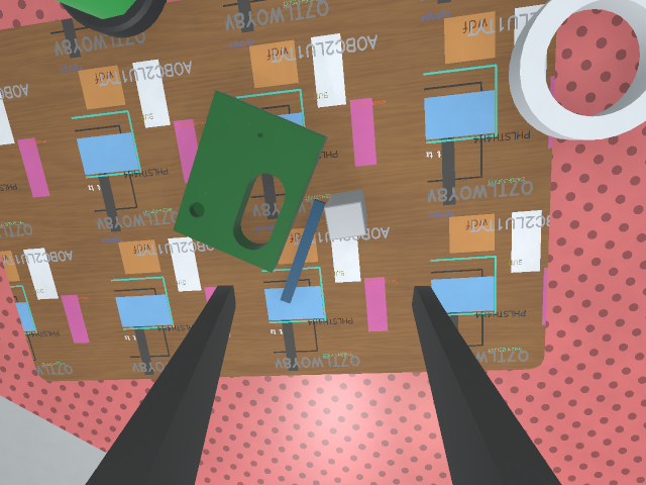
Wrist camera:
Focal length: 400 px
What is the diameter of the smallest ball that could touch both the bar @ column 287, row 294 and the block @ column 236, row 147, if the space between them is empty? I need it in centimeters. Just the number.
1.0
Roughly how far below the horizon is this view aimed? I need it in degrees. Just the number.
74
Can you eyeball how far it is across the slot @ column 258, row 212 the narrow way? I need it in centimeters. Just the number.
3.3
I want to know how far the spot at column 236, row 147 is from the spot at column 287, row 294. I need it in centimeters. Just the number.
13.9
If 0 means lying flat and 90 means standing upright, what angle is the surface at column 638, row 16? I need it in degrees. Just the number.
90
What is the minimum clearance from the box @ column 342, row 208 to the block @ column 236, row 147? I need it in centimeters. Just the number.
2.2
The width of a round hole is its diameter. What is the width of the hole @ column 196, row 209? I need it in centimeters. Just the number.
1.4
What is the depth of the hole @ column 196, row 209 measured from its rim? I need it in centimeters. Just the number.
0.9
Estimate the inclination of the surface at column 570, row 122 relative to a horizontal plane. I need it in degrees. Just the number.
0
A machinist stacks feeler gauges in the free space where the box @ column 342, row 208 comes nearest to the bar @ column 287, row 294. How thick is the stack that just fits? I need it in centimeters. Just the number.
0.8
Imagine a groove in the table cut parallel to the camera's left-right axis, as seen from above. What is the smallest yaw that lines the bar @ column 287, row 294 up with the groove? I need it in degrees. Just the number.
71
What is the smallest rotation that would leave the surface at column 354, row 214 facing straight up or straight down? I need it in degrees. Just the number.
0
